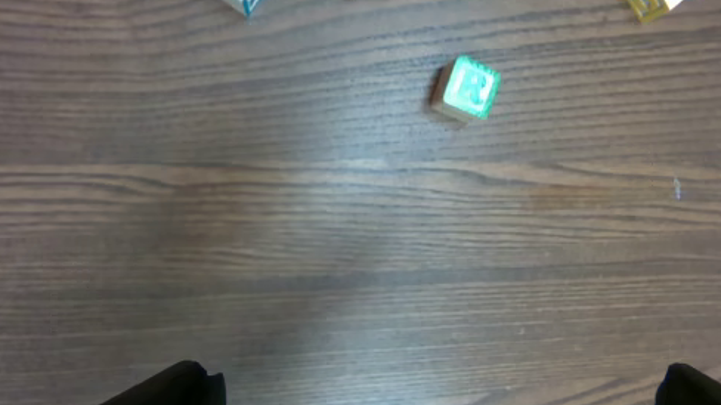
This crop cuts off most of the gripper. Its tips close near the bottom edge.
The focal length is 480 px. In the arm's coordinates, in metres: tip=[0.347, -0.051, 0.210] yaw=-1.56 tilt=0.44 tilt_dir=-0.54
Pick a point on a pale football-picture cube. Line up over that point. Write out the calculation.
Pale football-picture cube: at (469, 82)
Going straight down, the gripper lands at: (339, 246)
Gap right in the picture ≈ 0.074 m
Gap up in the picture ≈ 0.101 m
Picture right, in the arm's axes = (cos(yaw), sin(yaw)) = (cos(-1.56), sin(-1.56)) = (0.011, -1.000)
Picture up, in the arm's axes = (-sin(yaw), cos(yaw)) = (1.000, 0.011)
Move = gap right * picture right + gap up * picture up = 0.074 * (0.011, -1.000) + 0.101 * (1.000, 0.011) = (0.102, -0.073) m
Goal = tip + move = (0.347, -0.051) + (0.102, -0.073) = (0.449, -0.124) m
Distance to move = sqrt(0.102^2 + (-0.073)^2) = 0.125 m
Lined up already (within 0.02 m)? 0.125 >= 0.02, so no
